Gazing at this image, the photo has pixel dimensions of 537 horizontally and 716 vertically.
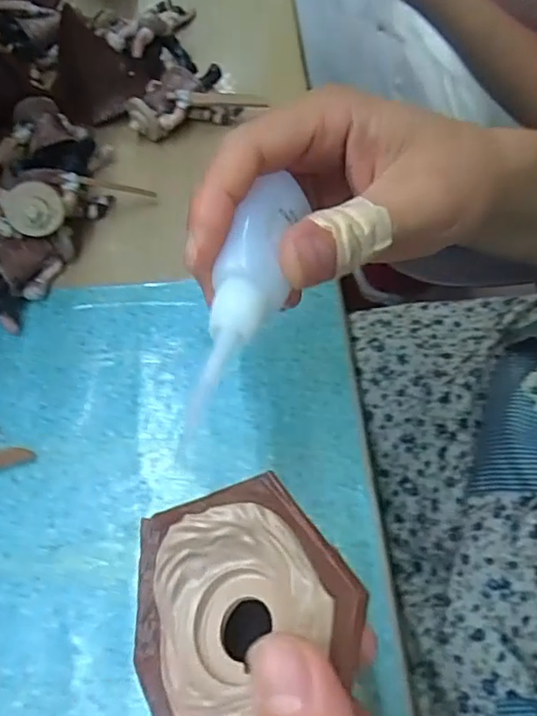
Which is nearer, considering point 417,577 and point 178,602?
point 178,602

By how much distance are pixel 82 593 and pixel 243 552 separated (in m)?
0.115

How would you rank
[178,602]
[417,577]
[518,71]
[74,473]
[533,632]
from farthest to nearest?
[417,577]
[518,71]
[533,632]
[74,473]
[178,602]

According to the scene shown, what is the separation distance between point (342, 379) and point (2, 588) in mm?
175

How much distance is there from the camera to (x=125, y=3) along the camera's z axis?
421 millimetres

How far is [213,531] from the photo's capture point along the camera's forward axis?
0.583 feet

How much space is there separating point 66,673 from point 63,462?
0.081m

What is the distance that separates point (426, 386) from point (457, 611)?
0.471ft

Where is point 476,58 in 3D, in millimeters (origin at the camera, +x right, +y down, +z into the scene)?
(139, -200, 392)

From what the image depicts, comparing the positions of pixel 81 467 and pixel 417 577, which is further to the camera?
pixel 417 577

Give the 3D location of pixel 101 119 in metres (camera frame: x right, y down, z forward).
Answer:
(-0.103, -0.147, 0.350)

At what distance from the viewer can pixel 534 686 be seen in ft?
1.207

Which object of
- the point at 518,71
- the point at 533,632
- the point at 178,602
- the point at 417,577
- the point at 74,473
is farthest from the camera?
the point at 417,577

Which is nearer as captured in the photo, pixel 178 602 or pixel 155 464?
pixel 178 602

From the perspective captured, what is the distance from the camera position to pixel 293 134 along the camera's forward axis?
7.48 inches

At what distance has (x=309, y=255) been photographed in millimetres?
185

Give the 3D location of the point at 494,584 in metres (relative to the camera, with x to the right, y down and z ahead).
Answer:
(0.127, 0.125, 0.378)

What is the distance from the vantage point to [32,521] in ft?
0.883

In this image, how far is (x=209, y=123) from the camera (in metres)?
0.356

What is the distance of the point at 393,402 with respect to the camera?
1.517 ft

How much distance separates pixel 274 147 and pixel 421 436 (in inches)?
11.86

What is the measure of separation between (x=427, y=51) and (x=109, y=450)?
481mm

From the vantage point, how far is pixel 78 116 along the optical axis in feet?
1.171
